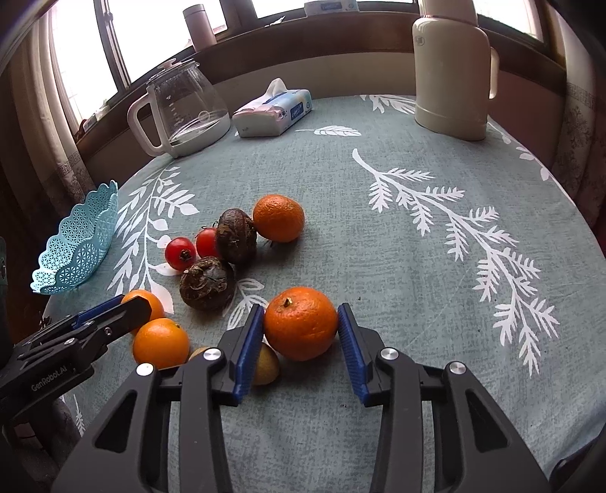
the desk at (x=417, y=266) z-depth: 0.143 meters
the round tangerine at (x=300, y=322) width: 0.038 meters
